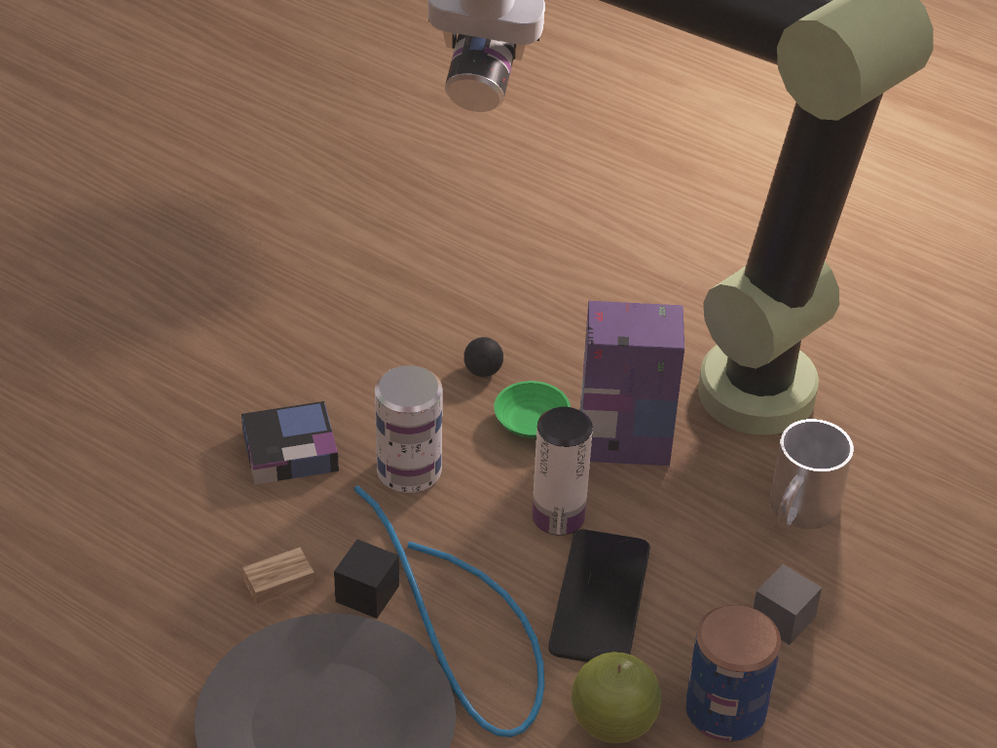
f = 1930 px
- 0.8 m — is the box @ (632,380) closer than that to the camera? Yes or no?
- No
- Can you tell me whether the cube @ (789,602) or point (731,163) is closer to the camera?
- The cube @ (789,602)
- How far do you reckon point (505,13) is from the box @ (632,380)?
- 0.43 m
